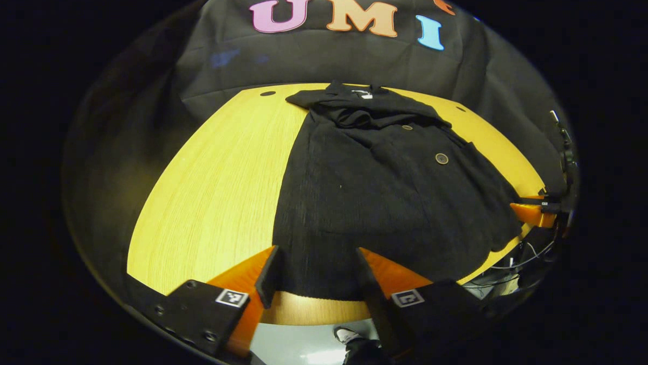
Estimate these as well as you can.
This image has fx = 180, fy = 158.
1. Farther one, the surface at (298,74) or the black buttoned coat located at (373,196)?
A. the surface at (298,74)
B. the black buttoned coat located at (373,196)
A.
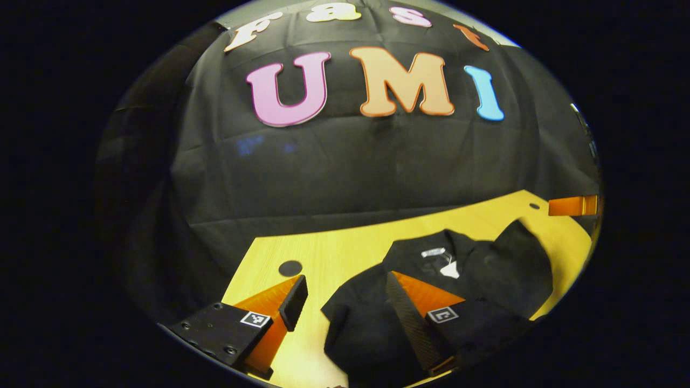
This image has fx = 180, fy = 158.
2. Farther one, the surface at (386,296) or the table located at (345,248)?
A. the surface at (386,296)
B. the table located at (345,248)
B.
